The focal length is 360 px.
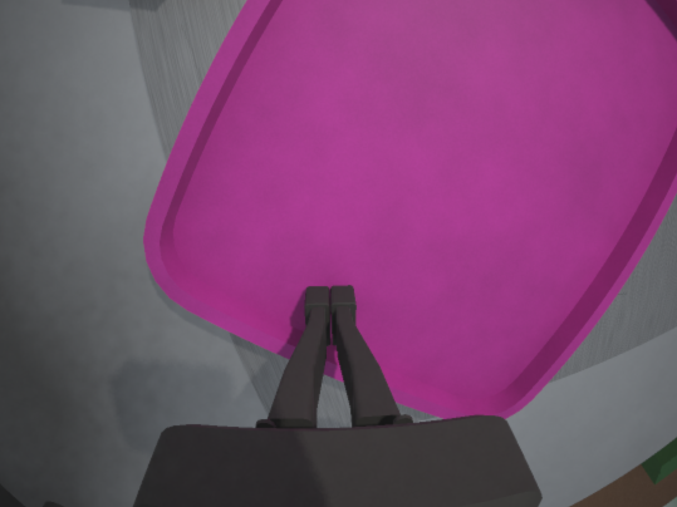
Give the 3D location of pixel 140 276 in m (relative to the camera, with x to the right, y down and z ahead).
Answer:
(-0.101, 0.012, 0.166)

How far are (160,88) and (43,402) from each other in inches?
10.14

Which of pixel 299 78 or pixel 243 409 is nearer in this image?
pixel 299 78

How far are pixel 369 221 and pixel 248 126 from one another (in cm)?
6.4

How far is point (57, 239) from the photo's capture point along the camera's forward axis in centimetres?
15.8

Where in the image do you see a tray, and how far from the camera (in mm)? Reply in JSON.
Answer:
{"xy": [436, 158], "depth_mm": 143}

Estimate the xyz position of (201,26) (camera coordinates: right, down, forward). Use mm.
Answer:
(-57, -94, 124)

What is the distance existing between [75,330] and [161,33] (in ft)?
0.572

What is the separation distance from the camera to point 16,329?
180 millimetres

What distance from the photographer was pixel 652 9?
4.35 inches

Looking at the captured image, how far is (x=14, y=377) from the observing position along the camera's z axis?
0.197 metres

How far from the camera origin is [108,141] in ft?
0.463

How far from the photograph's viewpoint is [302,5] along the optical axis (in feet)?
0.393

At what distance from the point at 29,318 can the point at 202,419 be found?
13.6 centimetres

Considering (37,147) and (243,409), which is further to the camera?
(243,409)

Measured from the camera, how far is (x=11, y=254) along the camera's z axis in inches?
6.30

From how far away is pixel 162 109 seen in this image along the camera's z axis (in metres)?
0.136
